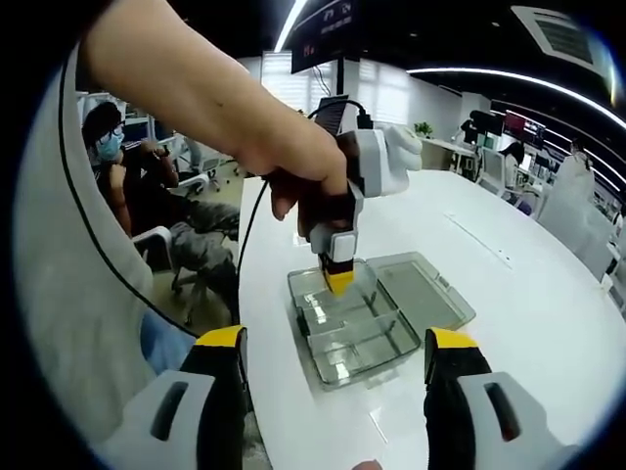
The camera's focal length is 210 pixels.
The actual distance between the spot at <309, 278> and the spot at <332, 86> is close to 4.386 m.
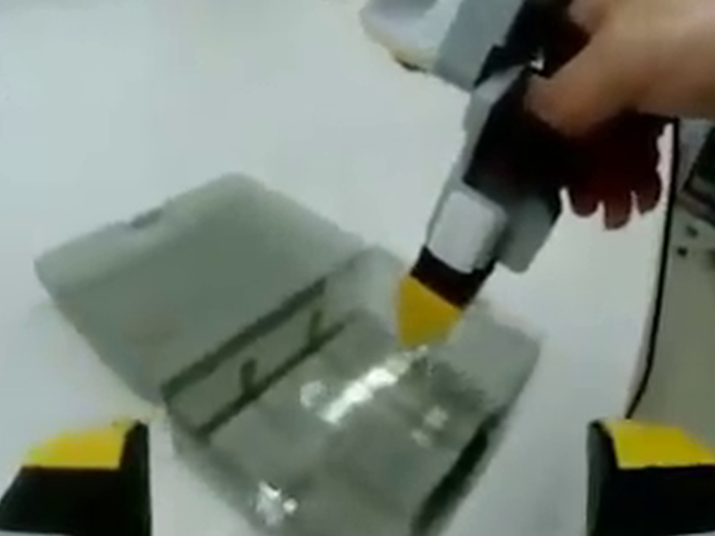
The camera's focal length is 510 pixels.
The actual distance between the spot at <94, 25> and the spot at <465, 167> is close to 0.681 m.
